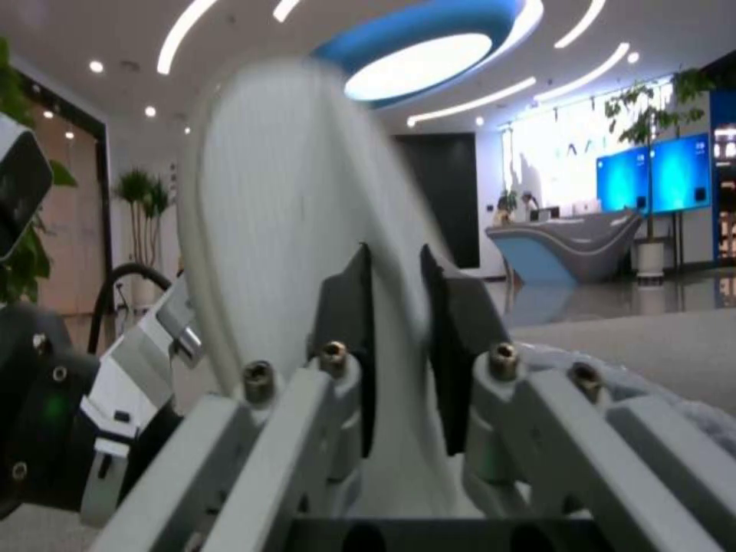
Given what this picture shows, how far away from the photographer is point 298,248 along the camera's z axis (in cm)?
13.0

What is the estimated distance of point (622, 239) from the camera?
4984 mm
